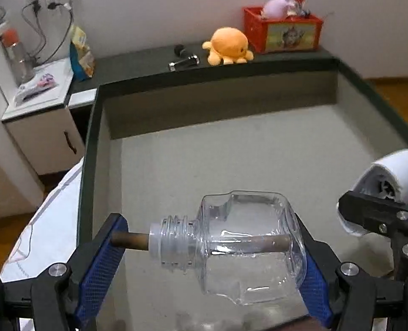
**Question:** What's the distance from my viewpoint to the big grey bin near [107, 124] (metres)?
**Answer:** 0.25 m.

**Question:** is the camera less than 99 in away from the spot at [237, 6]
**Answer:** Yes

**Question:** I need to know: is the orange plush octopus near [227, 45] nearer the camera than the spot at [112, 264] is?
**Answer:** No

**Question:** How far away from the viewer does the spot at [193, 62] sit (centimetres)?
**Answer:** Its depth is about 94 cm.

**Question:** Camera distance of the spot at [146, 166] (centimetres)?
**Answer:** I'd estimate 24 cm.

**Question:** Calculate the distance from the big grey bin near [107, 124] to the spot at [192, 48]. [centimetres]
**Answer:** Roughly 94 cm.

